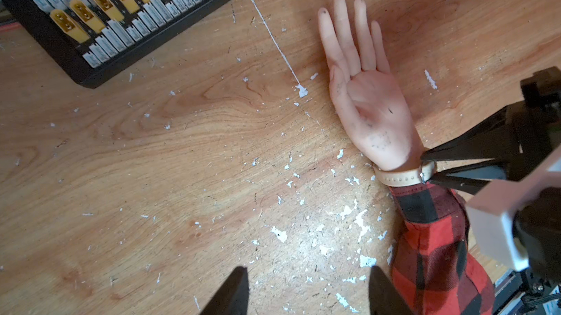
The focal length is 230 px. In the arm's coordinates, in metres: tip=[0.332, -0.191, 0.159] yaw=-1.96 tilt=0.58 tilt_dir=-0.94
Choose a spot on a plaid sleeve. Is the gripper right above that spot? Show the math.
Plaid sleeve: at (441, 281)
Spot straight below the gripper: (260, 203)
Gap right in the image ≈ 0.174 m
Gap up in the image ≈ -0.076 m
Image right, in the arm's axes = (cos(yaw), sin(yaw)) = (cos(-1.96), sin(-1.96)) = (-0.379, -0.925)
Image up, in the arm's axes = (-sin(yaw), cos(yaw)) = (0.925, -0.379)
Move = gap right × image right + gap up × image up = 0.174 × (-0.379, -0.925) + (-0.076) × (0.925, -0.379) = (-0.136, -0.132) m
New position = tip + move = (0.332, -0.191) + (-0.136, -0.132) = (0.196, -0.323) m
Length of the move = √((-0.136)² + (-0.132)²) = 0.190 m
Lined up (within 0.02 m)? 0.190 ≥ 0.02, so no
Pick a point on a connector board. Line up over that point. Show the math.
Connector board: at (101, 10)
Spot straight below the gripper: (260, 203)
Gap right in the image ≈ -0.122 m
Gap up in the image ≈ 0.149 m
Image right, in the arm's axes = (cos(yaw), sin(yaw)) = (cos(-1.96), sin(-1.96)) = (-0.379, -0.925)
Image up, in the arm's axes = (-sin(yaw), cos(yaw)) = (0.925, -0.379)
Move = gap right × image right + gap up × image up = -0.122 × (-0.379, -0.925) + 0.149 × (0.925, -0.379) = (0.184, 0.056) m
New position = tip + move = (0.332, -0.191) + (0.184, 0.056) = (0.516, -0.135) m
Length of the move = √(0.184² + 0.056²) = 0.192 m
Lined up before moving (within 0.02 m)? 0.192 ≥ 0.02, so no
